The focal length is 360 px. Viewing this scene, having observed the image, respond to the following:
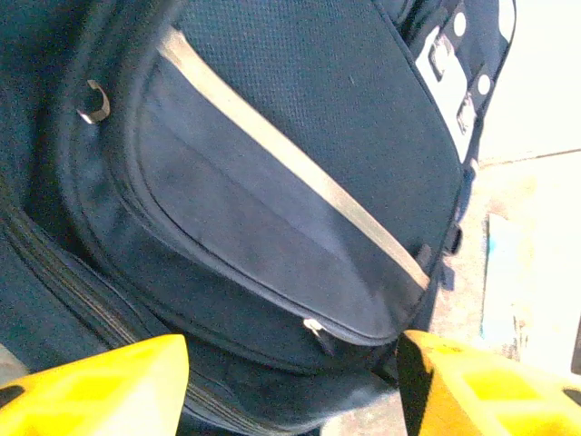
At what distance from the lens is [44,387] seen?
0.066 m

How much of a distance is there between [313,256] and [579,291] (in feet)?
2.284

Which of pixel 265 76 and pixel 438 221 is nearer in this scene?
pixel 265 76

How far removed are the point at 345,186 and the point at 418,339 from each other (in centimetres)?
11.5

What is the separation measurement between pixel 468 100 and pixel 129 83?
263 mm

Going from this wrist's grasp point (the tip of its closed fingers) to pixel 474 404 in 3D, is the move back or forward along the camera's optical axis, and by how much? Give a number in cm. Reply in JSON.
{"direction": "back", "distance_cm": 3.5}

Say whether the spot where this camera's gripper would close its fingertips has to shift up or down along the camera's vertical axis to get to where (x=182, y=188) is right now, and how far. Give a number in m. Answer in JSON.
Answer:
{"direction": "up", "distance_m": 0.046}

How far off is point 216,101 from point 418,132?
0.145 metres

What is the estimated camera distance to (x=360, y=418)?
0.304 meters

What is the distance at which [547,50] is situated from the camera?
0.519 metres

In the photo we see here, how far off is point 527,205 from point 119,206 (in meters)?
0.718

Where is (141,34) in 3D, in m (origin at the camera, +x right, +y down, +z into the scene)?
(-0.050, -0.064, 0.123)

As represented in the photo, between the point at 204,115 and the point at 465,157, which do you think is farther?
the point at 465,157

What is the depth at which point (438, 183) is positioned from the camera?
25.6cm

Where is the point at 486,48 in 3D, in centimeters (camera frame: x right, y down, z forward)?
(16.6, -14.1, 29.3)

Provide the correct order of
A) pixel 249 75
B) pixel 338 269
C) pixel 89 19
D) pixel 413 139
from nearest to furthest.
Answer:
pixel 89 19, pixel 249 75, pixel 338 269, pixel 413 139

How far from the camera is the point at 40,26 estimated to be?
123 mm

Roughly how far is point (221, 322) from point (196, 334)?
0.042ft

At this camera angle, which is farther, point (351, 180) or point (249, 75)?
point (351, 180)

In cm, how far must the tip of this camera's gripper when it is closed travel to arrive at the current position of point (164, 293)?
8.0

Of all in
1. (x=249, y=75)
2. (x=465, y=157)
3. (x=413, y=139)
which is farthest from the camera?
(x=465, y=157)

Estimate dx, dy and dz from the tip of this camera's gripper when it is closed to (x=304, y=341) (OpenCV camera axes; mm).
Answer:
(9, 35, 109)

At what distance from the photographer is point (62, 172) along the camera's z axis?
0.129 meters

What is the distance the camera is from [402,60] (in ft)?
0.698

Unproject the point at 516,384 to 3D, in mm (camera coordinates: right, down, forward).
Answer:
(44, 31, 67)

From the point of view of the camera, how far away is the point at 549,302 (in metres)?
0.663

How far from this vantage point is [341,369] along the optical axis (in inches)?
8.69
